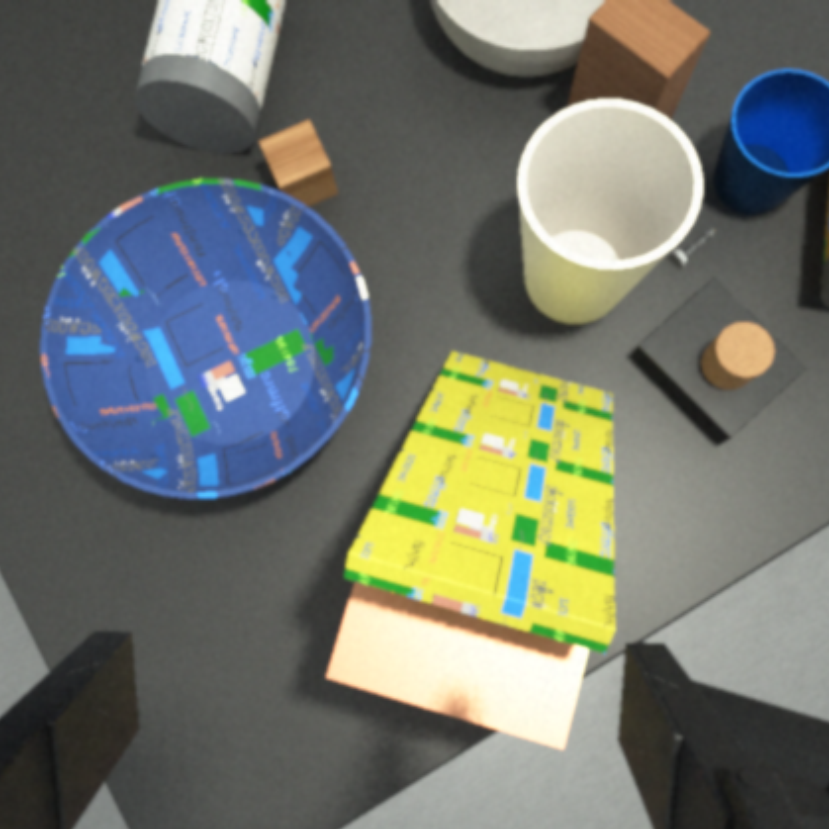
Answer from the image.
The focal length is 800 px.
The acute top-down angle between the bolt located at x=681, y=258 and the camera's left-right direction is 39 deg.
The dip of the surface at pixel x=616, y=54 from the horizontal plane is 89 deg.
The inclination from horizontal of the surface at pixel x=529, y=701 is 0 deg.
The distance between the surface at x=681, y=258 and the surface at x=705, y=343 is 5.2 cm.
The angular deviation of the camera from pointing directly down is 14 deg.
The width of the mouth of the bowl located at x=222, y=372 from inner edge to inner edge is 15.7 cm.
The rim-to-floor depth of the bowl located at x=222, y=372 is 4.5 cm.
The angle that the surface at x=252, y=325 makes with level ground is 0 deg.
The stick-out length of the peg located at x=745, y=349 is 2.3 cm.
